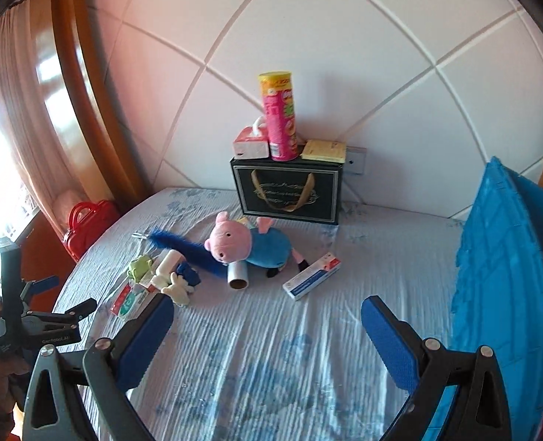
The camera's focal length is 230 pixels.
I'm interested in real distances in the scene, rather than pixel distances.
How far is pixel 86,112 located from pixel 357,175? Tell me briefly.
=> Straight-line distance, pixel 86,112 to pixel 357,175: 39.6 inches.
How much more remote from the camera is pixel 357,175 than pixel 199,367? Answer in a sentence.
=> The distance from the camera to pixel 357,175 exceeds that to pixel 199,367 by 9.9 inches.
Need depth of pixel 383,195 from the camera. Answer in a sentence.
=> Measured from the camera, pixel 383,195 is 24.4 inches away.
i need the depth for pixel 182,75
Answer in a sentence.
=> From the lens, pixel 182,75 is about 21.6 inches away.
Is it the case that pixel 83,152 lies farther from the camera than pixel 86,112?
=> Yes
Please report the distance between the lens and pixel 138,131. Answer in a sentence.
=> Pixel 138,131 sits 29.3 inches from the camera.
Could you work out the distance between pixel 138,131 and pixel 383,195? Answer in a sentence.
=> The 3D distance between pixel 138,131 and pixel 383,195 comes to 35.9 inches.
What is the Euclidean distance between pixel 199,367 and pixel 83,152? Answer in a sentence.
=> As the crow flies, pixel 199,367 to pixel 83,152 is 37.5 inches.
